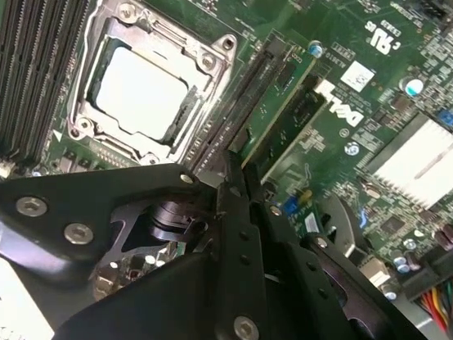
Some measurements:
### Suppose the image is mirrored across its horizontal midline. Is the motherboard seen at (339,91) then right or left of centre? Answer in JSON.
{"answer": "right"}

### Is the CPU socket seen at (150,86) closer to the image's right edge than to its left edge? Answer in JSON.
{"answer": "no"}

